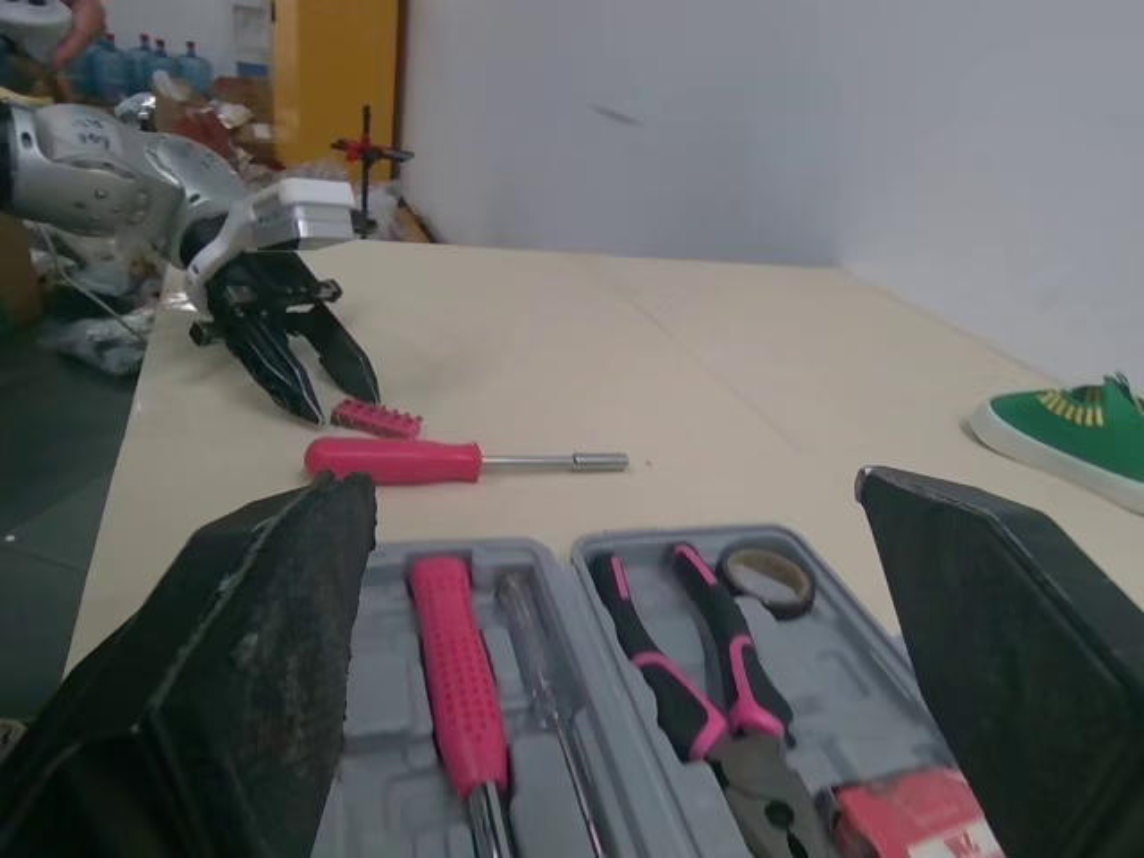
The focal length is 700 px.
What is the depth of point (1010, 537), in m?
0.069
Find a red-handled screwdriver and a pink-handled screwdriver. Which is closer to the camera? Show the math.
Red-handled screwdriver: pixel (395, 463), depth: about 35.0 cm
Pink-handled screwdriver: pixel (458, 674), depth: about 23.4 cm
Compare the depths: 23.4 < 35.0
Closer: pink-handled screwdriver
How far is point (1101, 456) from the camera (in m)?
0.477
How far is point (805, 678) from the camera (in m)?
0.266
